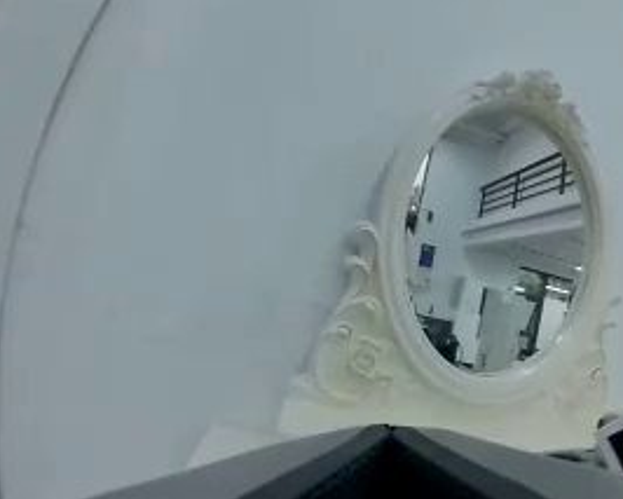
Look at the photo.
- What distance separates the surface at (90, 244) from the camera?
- 66.9 centimetres
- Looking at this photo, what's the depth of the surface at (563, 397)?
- 59.6 centimetres
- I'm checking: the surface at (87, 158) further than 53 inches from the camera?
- no
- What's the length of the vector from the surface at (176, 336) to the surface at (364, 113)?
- 55.7 centimetres
